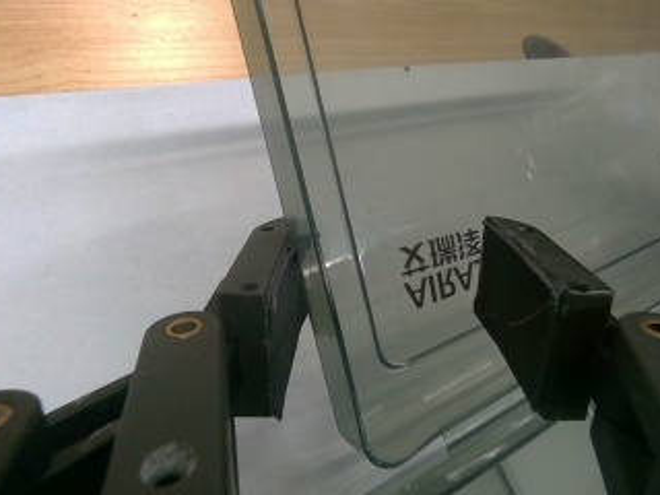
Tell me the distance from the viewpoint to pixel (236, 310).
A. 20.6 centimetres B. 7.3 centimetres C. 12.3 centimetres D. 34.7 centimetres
B
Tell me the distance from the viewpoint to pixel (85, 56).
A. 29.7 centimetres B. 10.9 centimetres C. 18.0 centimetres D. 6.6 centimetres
C
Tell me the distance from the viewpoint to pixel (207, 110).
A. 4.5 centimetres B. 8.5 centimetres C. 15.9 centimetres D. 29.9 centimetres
C
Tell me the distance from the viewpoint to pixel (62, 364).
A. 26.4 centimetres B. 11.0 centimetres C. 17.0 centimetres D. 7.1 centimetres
B
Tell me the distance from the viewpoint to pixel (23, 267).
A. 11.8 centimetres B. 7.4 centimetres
A
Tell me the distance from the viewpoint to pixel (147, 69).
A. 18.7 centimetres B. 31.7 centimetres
A
